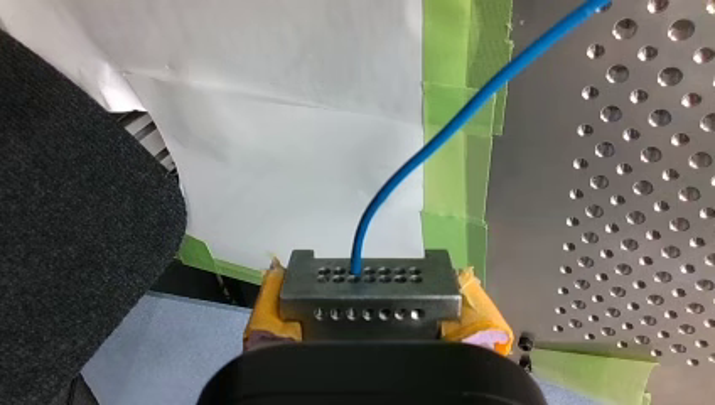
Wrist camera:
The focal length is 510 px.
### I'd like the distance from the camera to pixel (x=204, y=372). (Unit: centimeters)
~56.7 centimeters.

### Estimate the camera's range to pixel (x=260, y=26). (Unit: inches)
~12.1 inches.

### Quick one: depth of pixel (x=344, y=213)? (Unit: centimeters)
~37.5 centimeters.

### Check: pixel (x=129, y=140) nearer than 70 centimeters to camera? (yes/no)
Yes.

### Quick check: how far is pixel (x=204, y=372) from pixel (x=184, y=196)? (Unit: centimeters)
~21.0 centimeters.

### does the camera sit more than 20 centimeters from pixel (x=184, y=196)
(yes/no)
Yes.

